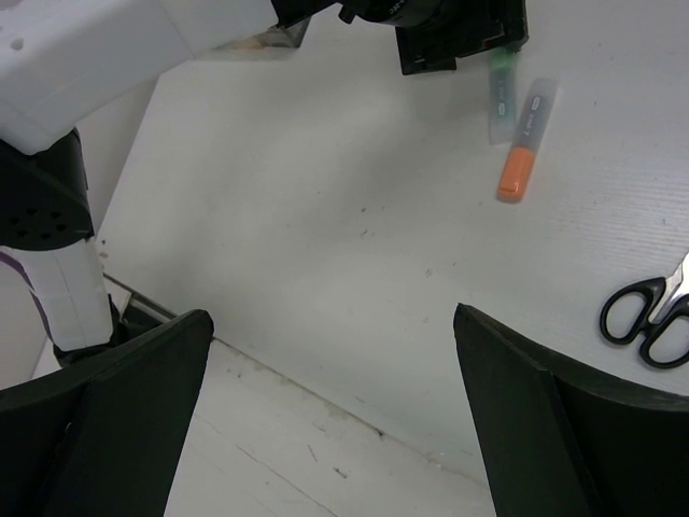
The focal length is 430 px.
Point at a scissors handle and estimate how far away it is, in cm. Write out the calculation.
Location: (651, 288)
Edge pixels: (615, 344), (640, 281)
Size in the image = √((640 - 615)² + (344 - 281)²) = 68 px
True size ≈ 5.2 cm
Distance = focal length · true size / size in the image = 430 · 5.2 / 68 = 32.9 cm
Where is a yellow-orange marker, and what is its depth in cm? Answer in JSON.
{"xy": [534, 117], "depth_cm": 39.0}
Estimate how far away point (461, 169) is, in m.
0.427
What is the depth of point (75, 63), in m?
0.233
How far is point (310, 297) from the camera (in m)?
0.486
